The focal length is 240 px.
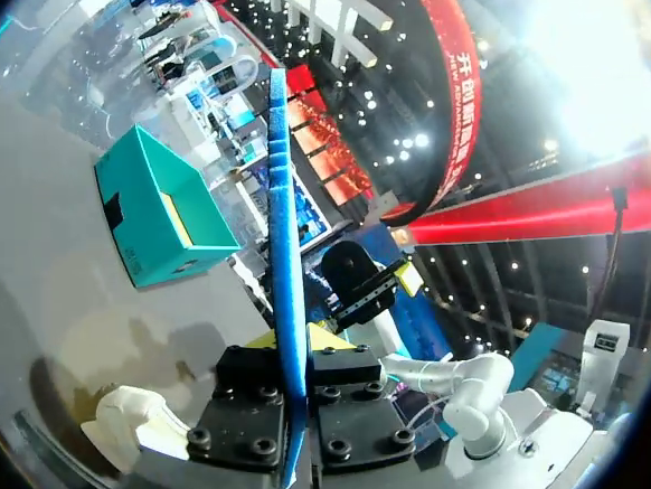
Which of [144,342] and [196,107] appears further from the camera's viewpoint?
[196,107]

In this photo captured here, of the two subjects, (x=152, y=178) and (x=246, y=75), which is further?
(x=246, y=75)

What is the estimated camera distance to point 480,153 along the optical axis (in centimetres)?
418.5

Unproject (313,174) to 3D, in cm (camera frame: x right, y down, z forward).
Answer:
(-34.2, -212.6, 693.4)

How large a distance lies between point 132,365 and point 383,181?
25.288ft

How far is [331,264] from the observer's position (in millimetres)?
314

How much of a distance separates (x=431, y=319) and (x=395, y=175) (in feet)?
17.08

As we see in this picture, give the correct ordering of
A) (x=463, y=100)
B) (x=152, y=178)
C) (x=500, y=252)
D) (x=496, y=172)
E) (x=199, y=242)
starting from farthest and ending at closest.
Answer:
(x=500, y=252)
(x=496, y=172)
(x=463, y=100)
(x=199, y=242)
(x=152, y=178)

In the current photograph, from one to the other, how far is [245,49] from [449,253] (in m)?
8.43

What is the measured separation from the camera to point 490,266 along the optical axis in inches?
201.03

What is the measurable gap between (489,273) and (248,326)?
647.3cm

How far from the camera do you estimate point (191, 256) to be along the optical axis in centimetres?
40.5

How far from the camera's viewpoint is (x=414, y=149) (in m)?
5.43

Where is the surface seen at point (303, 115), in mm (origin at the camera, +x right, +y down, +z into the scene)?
(-653, -4142, 6817)

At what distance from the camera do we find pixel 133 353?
239mm

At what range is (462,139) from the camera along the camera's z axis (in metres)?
3.98

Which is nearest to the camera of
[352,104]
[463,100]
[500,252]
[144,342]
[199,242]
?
[144,342]

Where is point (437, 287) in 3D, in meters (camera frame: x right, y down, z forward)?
(3.851, 1.461, 7.373)

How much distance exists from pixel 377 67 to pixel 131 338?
665.5cm

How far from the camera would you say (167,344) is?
13.01 inches

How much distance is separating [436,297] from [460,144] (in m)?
5.21

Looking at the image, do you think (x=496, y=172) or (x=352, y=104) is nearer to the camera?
(x=496, y=172)

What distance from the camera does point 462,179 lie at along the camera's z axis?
198.90 inches
